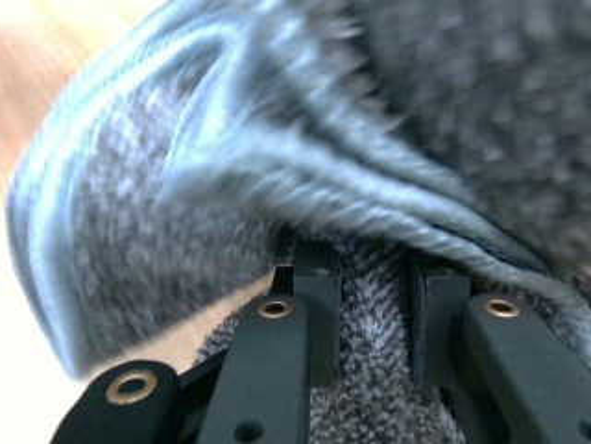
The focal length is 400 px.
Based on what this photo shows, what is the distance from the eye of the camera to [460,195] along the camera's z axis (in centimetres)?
7.8

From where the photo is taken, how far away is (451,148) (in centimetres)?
7.5

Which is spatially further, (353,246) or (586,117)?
(353,246)

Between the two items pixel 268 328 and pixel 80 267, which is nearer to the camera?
pixel 268 328

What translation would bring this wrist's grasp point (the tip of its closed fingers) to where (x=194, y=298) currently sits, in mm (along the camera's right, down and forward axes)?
(-46, 14, 1)

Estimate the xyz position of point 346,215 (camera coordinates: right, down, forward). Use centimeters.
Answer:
(1.0, -0.1, 8.1)

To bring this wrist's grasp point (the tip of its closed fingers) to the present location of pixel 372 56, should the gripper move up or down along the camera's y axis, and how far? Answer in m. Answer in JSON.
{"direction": "up", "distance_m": 0.037}

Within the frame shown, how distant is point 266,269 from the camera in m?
0.108

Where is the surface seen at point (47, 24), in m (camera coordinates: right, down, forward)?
(-0.143, -0.114, 0.245)

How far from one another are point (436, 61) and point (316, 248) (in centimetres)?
4.4

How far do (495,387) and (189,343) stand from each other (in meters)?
0.081

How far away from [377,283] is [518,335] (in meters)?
0.030

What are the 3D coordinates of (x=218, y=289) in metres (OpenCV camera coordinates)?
(-0.020, 0.018, 0.111)

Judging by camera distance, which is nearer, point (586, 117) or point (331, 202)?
point (586, 117)

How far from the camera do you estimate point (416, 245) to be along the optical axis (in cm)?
7.8

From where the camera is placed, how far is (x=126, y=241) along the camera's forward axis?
9.6cm

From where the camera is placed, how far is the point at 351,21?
0.236 ft

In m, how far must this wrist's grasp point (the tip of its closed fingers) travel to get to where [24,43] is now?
0.236

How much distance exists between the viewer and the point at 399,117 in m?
0.076

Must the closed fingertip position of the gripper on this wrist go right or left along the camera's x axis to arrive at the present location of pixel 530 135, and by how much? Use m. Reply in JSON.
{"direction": "right", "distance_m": 0.022}

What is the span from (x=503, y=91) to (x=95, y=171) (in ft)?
0.277

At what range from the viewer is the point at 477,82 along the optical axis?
2.60 inches

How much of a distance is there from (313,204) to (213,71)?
0.032 metres

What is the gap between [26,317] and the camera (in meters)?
0.148

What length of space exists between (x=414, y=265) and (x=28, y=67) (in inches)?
9.34
